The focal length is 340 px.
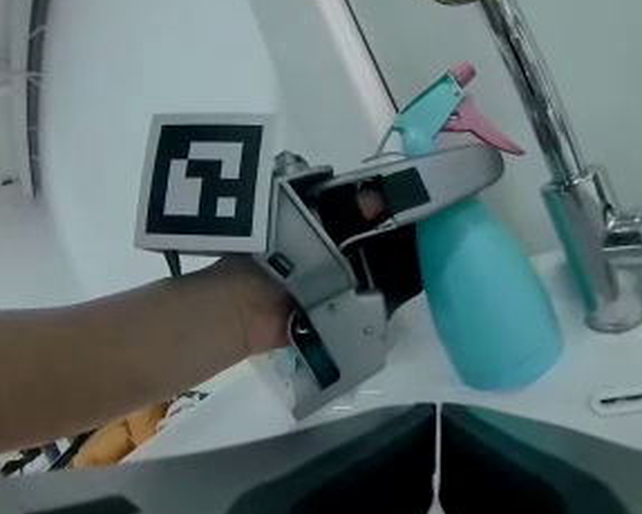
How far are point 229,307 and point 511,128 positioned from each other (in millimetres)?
417

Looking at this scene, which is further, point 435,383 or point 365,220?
point 435,383

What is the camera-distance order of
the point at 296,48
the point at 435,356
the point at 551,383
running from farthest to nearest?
the point at 296,48
the point at 435,356
the point at 551,383

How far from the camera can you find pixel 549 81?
147mm

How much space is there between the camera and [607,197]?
14.6 centimetres

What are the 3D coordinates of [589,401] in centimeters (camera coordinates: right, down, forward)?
(15.6, 9.3, 15.3)

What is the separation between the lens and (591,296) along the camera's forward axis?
0.563ft

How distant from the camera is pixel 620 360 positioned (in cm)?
14.6

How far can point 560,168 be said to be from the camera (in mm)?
161

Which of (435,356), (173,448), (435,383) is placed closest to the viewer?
(435,383)

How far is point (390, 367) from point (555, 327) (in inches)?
6.67

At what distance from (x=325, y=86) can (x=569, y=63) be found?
35.2cm

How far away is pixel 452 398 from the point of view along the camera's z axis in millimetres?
229

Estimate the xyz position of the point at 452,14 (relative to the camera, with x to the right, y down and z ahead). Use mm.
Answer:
(164, -346, 383)

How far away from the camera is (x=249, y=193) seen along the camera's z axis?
5.87 inches

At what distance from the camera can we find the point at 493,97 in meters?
0.39

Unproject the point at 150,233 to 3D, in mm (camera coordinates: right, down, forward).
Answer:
(-76, -10, 153)

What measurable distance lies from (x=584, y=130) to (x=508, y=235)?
0.28 meters

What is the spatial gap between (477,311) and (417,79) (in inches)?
16.08

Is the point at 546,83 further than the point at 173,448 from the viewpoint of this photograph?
No

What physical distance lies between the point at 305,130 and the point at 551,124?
40.9 cm

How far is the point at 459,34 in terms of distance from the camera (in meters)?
0.39

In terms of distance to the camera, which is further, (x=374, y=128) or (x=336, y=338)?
(x=374, y=128)
